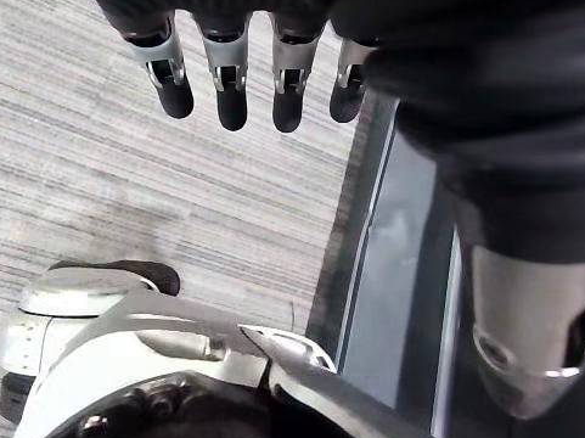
> Am I right that the point at (x=258, y=404) is closer to the camera than the point at (x=147, y=191), or not?
Yes.
> Am I right that the point at (x=482, y=185) is closer to the camera than the point at (x=208, y=280), or not?
Yes.
> Am I right that the striped floor near (x=20, y=151) is closer to the camera than the point at (x=432, y=60), or not?
No.
> Am I right that the point at (x=22, y=7) is closer to the camera than the point at (x=276, y=358), or not?
No.
> Quick check: how far is the striped floor near (x=20, y=151) from the point at (x=432, y=60), in cm? Number only.
62.1
> For the log: distance between the point at (x=147, y=191) and the point at (x=482, y=185), in cm? Number only.
57.3
